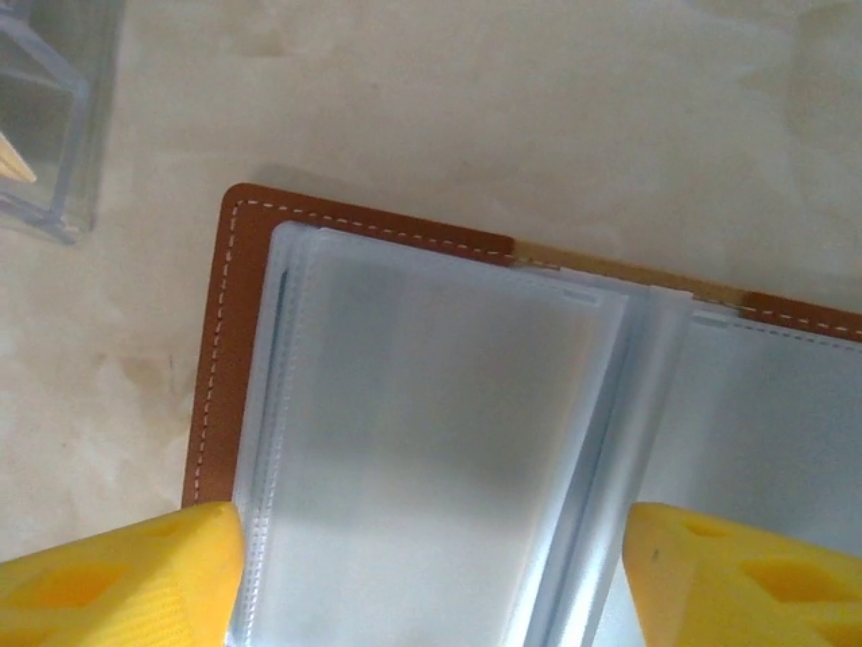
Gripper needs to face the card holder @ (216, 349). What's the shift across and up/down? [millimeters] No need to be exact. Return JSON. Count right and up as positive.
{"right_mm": -45, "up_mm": 21}
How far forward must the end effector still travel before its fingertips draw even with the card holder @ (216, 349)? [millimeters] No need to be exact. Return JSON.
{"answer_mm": 28}
